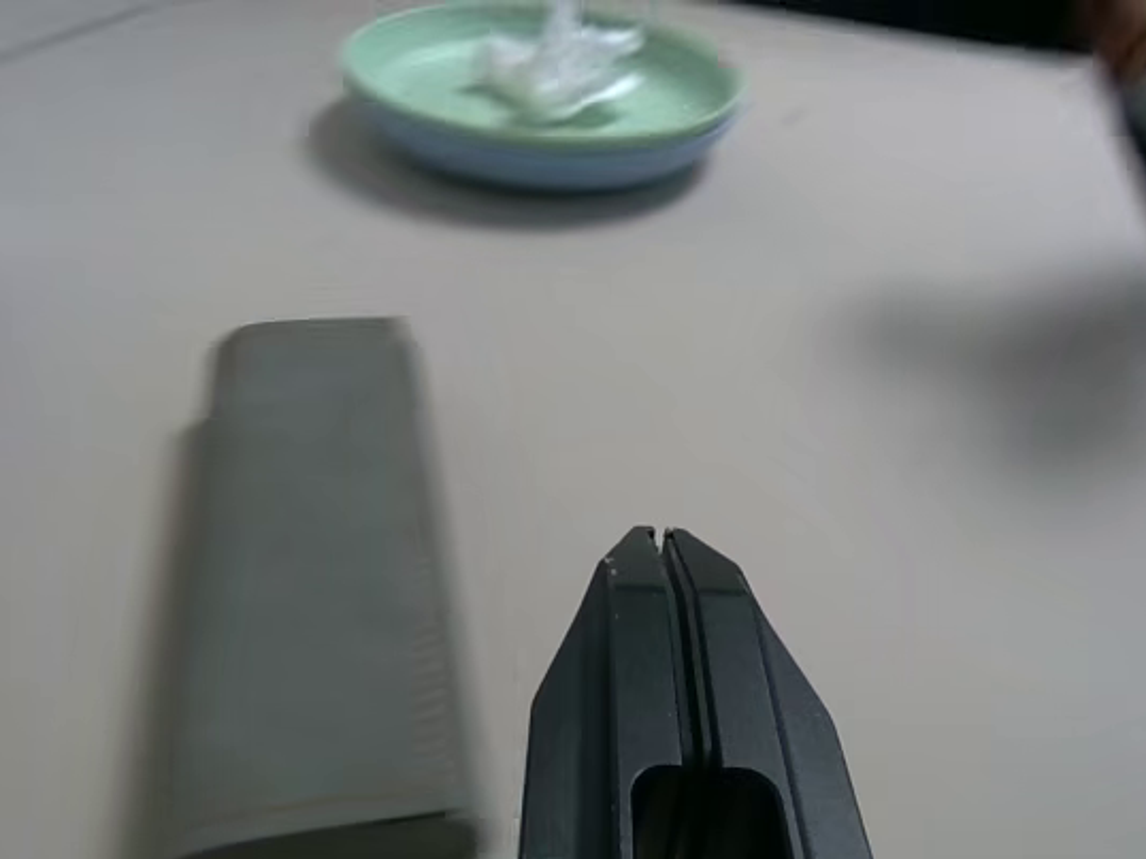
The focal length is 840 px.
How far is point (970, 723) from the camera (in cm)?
20.4
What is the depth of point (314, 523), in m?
0.191
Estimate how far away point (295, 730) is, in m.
0.156
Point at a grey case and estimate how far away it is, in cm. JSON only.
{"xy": [318, 768], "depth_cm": 15.2}
